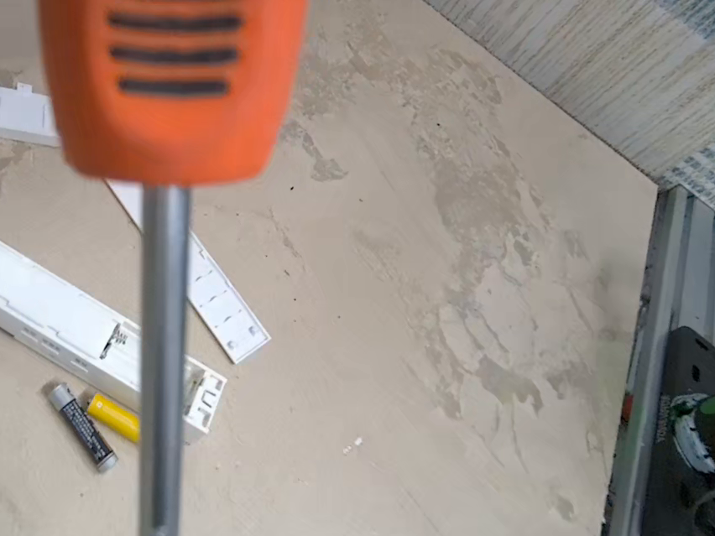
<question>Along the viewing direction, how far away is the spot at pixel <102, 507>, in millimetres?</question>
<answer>224 mm</answer>
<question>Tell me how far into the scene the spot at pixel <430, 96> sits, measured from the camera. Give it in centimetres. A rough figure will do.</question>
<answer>56 cm</answer>
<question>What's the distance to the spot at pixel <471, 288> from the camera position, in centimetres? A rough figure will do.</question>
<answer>45 cm</answer>
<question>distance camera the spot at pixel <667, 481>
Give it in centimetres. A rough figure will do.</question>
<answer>44 cm</answer>
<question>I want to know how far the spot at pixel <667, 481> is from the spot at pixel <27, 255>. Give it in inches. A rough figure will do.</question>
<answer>16 in</answer>
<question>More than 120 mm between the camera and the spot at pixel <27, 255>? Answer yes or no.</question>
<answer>yes</answer>
